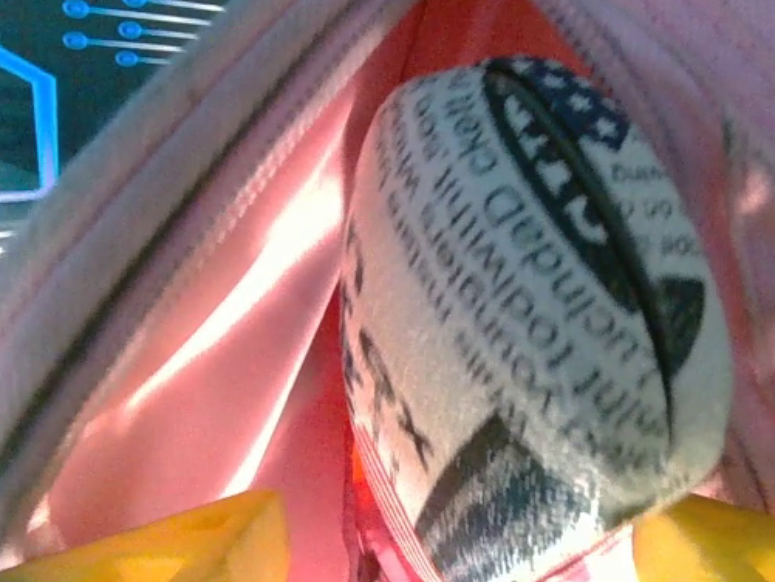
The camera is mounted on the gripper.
Input: offset fingertips→the ball at (525, 319), gripper frame, all three axes
Give it in cm. Answer in a sentence.
Output: For the tool tip to get to the ball at (525, 319), move it 0.8 cm to the right, 3.7 cm up and 0.3 cm back.
